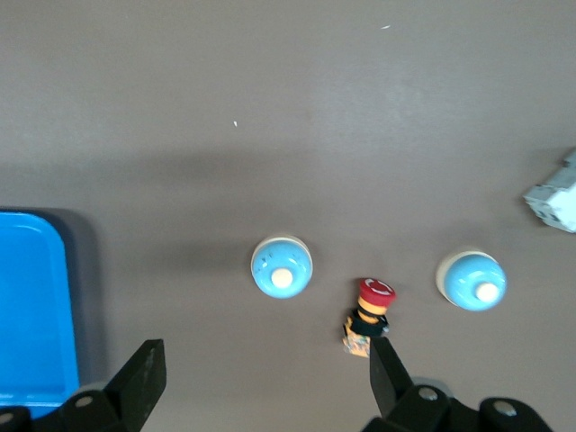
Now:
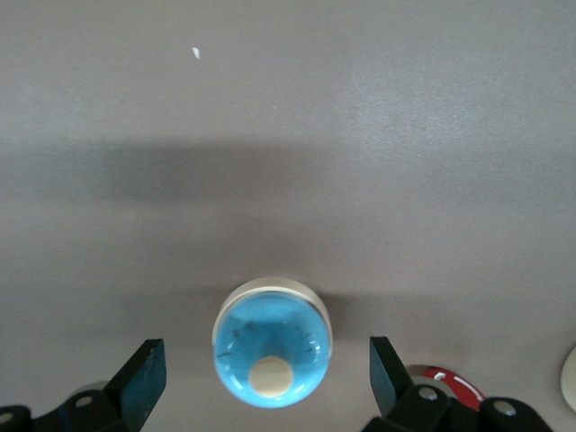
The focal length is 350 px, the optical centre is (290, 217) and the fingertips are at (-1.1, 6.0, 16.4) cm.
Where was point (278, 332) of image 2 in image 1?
[285, 258]
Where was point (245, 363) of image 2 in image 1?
[269, 272]
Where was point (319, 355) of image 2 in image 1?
[305, 269]
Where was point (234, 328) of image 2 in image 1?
[263, 257]
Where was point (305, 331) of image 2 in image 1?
[298, 259]
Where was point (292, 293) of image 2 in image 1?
[292, 241]
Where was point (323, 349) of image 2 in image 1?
[307, 267]
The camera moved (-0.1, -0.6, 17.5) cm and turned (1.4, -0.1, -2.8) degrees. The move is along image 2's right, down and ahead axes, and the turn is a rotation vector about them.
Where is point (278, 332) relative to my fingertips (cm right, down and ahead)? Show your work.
Same point in image 1: (285, 258)
Lens distortion: small
Corrected for the turn = (285, 258) rotated by (-1.4, 0.1, 2.8) degrees = (283, 266)
Parallax in y = 266 − 332 = -66 px
Pixels from centre = 266 − 217 = 49 px
Depth = (focal length × move down − pixels from centre × move ahead) / parallax = (350 × (-0.6) − 49 × 17.5) / (-66) = (-210 − 857.5) / (-66) = -1067.5 / (-66) = 16.2 cm
Right of the camera = (x − centre x) × depth / focal length = (278 − 290) × 16.2 / 350 = -0.6 cm
Down from the camera = (y − centre y) × depth / focal length = (332 − 217) × 16.2 / 350 = 5.3 cm
From the fingertips = (right, down, depth) − fingertips = (-0.6, 5.3, 16.2) − (-1.1, 6.0, 16.4) = (0.5, -0.7, -0.2) cm
If I closed now, would that point be between the fingertips? yes
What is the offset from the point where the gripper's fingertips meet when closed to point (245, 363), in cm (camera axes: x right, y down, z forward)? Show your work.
Same point in image 1: (269, 272)
Lens distortion: small
Corrected for the turn = (269, 272) rotated by (-1.4, 0.1, 2.8) degrees = (267, 280)
Parallax in y = 280 − 363 = -83 px
Pixels from centre = 280 − 217 = 63 px
Depth = (focal length × move down − pixels from centre × move ahead) / parallax = (350 × (-0.6) − 63 × 17.5) / (-83) = (-210 − 1102.5) / (-83) = -1312.5 / (-83) = 15.8 cm
Right of the camera = (x − centre x) × depth / focal length = (245 − 290) × 15.8 / 350 = -2.0 cm
Down from the camera = (y − centre y) × depth / focal length = (363 − 217) × 15.8 / 350 = 6.6 cm
From the fingertips = (right, down, depth) − fingertips = (-2.0, 6.6, 15.8) − (-1.1, 6.0, 16.4) = (-0.9, 0.6, -0.6) cm
If I closed now, would that point be between the fingertips? yes
